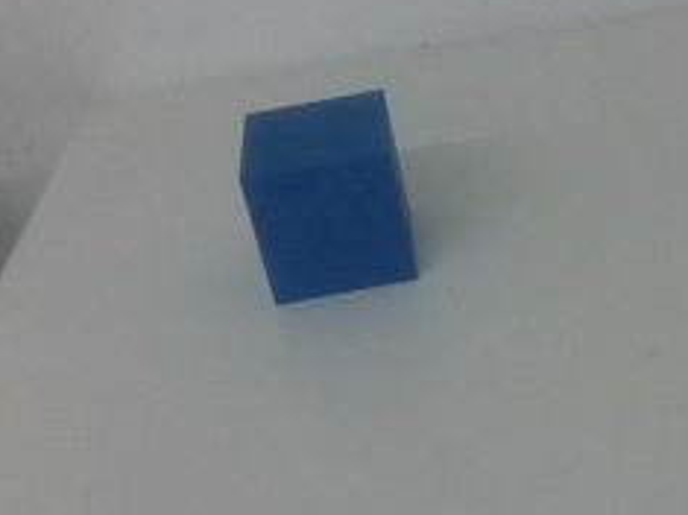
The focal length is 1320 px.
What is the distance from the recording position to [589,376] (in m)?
0.384

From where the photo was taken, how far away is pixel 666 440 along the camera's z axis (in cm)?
35.1

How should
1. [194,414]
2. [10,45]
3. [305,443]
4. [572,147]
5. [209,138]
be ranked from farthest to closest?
[10,45], [209,138], [572,147], [194,414], [305,443]

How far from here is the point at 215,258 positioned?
499 mm

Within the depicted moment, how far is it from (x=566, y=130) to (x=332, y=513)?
229 millimetres

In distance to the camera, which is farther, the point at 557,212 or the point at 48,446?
the point at 557,212

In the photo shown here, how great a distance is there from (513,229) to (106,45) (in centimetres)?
26.1

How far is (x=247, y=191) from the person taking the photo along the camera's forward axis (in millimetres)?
430

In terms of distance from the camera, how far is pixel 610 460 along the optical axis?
34.9cm

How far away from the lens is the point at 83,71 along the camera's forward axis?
0.652 m

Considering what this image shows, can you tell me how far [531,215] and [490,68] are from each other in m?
0.145

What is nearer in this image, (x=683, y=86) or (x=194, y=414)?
(x=194, y=414)

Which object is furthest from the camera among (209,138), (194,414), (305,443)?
(209,138)

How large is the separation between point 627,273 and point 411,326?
0.240 feet

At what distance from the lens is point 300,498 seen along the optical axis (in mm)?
365

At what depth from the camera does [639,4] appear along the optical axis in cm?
60.7

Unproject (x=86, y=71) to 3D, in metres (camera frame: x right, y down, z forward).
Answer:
(-0.121, -0.088, 0.652)

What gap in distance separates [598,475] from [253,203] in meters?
0.150

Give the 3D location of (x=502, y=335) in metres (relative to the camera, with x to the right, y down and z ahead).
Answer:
(0.050, 0.024, 0.413)

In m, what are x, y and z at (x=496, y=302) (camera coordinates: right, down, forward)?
(0.050, 0.015, 0.430)

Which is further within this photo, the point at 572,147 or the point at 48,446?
the point at 572,147

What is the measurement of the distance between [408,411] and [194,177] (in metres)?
0.212

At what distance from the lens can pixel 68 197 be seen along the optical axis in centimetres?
57.6
